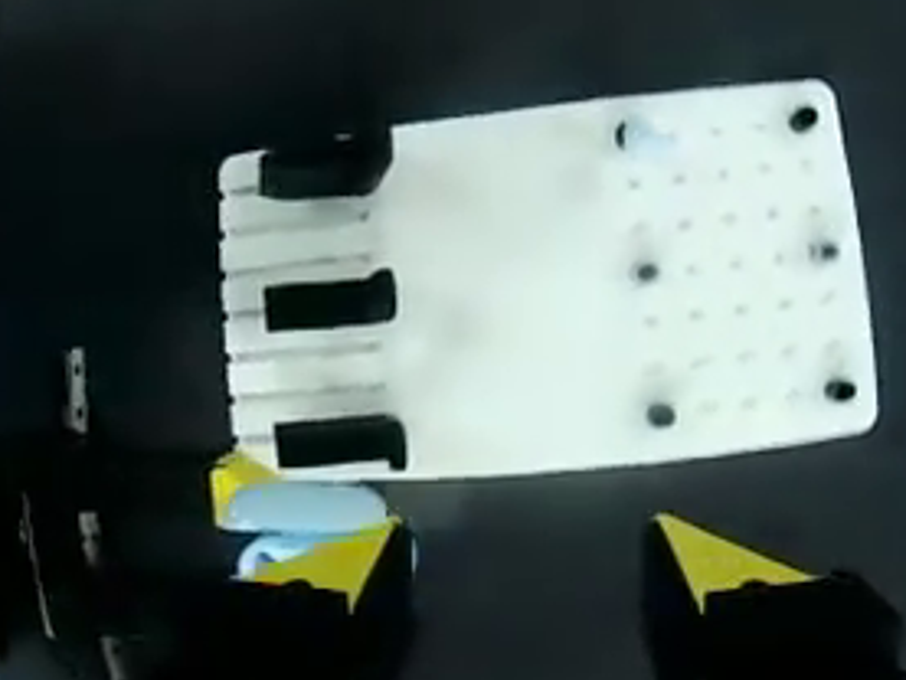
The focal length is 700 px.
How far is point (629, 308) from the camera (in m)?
0.293
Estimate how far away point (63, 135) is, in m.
0.330
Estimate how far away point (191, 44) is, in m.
0.328
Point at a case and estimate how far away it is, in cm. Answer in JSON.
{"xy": [309, 508], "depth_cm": 17.4}
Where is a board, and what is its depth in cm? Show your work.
Location: (596, 286)
Opposite edges: (524, 110), (562, 471)
Size in pixels = sqrt((562 - 524)^2 + (471 - 110)^2) = 363 px
True size ≈ 16.0 cm
Depth = focal length * true size / size in pixels = 700 * 16.0 / 363 = 30.9 cm
